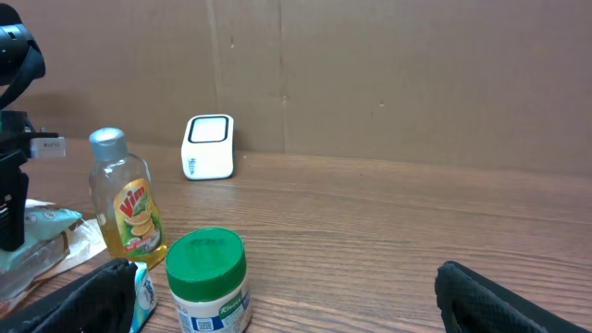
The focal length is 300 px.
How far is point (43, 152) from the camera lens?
33.2 cm

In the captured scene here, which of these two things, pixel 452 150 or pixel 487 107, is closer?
pixel 487 107

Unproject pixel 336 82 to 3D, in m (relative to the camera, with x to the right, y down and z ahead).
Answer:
(0.082, -0.157, 0.572)

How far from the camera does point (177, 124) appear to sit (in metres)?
0.699

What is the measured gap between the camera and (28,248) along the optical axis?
0.326 metres

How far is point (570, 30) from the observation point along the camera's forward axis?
45.4cm

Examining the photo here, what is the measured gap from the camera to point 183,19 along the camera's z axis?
23.25 inches

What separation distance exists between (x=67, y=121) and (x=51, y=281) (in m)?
0.600

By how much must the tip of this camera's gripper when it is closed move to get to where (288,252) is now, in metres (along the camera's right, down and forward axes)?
(-0.006, 0.073, 0.279)

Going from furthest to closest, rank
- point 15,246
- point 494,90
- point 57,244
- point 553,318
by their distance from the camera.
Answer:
point 494,90
point 57,244
point 15,246
point 553,318

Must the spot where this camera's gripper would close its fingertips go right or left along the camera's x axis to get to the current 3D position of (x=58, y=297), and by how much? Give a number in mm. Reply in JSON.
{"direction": "left", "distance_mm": 53}

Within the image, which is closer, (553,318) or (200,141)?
(553,318)

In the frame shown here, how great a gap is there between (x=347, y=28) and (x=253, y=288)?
1.470 ft

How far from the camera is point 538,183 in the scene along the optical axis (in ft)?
1.681

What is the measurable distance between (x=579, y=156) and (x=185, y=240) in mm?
659

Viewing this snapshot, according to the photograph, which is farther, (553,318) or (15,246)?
(15,246)

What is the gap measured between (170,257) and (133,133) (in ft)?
1.962

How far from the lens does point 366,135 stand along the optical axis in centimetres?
60.1

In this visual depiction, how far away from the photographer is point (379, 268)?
345 millimetres

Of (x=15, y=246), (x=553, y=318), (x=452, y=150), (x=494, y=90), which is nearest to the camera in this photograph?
(x=553, y=318)

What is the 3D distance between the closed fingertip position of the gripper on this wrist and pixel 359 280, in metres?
0.263

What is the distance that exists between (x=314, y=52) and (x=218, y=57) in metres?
0.197

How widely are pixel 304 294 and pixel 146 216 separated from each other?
191 millimetres

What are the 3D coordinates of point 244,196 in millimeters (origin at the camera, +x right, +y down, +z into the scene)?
(-80, 51, 493)

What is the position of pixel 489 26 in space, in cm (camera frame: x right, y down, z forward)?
(31.5, -22.3, 47.6)

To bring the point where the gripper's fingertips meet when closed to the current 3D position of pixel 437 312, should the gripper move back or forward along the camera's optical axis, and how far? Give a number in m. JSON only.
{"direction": "forward", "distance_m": 0.196}

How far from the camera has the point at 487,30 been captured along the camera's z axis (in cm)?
47.9
